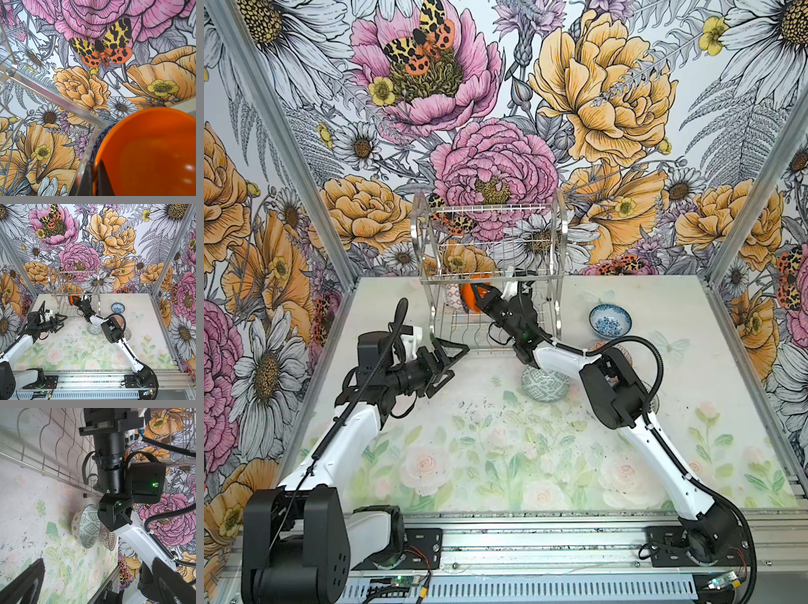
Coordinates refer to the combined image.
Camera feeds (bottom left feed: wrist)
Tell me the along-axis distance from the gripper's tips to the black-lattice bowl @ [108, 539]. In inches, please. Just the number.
10.9
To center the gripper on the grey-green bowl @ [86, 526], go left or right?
left
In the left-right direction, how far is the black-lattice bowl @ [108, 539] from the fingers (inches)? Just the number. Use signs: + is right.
+1.6
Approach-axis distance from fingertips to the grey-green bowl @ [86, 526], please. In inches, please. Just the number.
9.2
